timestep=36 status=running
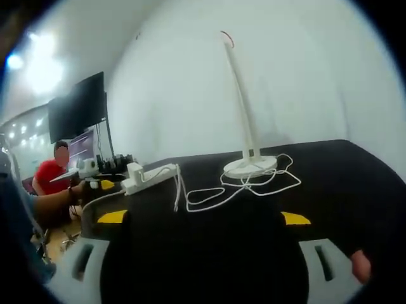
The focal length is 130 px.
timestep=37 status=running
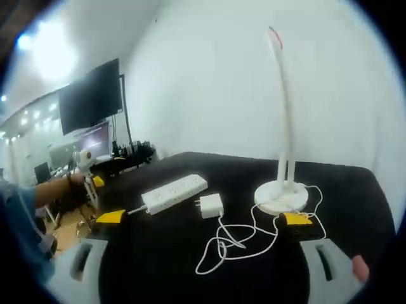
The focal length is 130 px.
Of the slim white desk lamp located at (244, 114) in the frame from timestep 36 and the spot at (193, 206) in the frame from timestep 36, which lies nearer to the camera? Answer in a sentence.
I'd say the spot at (193, 206) in the frame from timestep 36.
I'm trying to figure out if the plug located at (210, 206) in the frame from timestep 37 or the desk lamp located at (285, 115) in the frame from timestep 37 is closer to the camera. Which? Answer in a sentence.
The desk lamp is nearer.
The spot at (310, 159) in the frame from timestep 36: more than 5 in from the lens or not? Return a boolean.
true
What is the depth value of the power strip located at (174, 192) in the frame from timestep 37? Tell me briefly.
Depth: 15 in.
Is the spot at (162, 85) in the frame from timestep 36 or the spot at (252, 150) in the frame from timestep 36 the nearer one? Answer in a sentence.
It looks like the spot at (252, 150) in the frame from timestep 36 is nearer.
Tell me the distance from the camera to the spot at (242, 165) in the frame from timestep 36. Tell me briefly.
Roughly 13 in.
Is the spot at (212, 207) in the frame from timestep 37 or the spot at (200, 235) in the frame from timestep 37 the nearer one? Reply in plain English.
Looks like the spot at (200, 235) in the frame from timestep 37.
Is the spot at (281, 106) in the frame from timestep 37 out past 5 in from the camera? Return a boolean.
true
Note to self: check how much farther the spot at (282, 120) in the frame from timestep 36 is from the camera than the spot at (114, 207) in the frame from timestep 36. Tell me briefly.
10 in.
